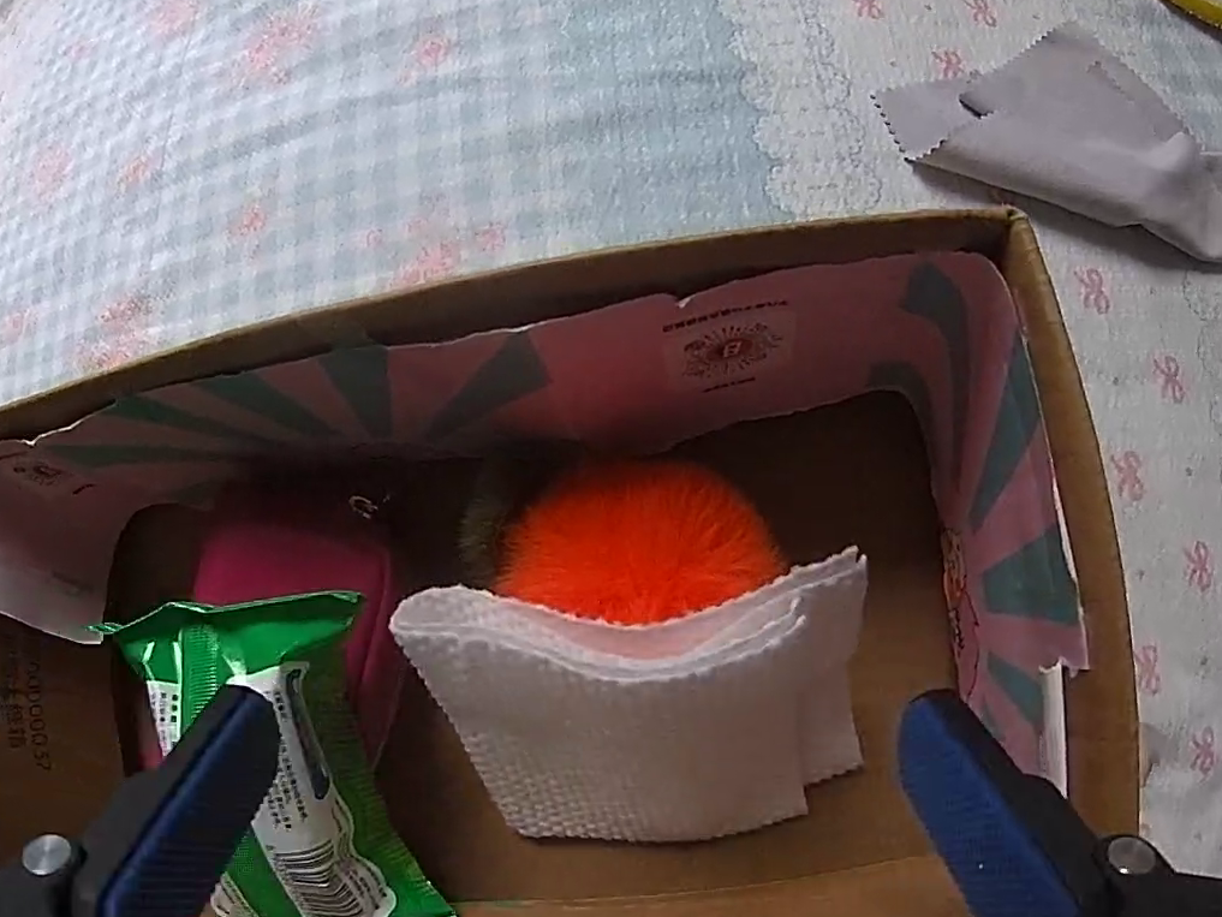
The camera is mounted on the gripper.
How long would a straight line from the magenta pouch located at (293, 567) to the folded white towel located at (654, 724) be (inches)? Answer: roughly 4 inches
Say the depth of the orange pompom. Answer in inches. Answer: That's 6 inches.
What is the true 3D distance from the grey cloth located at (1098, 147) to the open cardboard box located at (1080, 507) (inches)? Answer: It's about 7 inches.
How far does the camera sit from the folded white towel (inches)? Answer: Roughly 6 inches.
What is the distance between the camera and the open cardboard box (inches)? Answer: Approximately 4 inches.
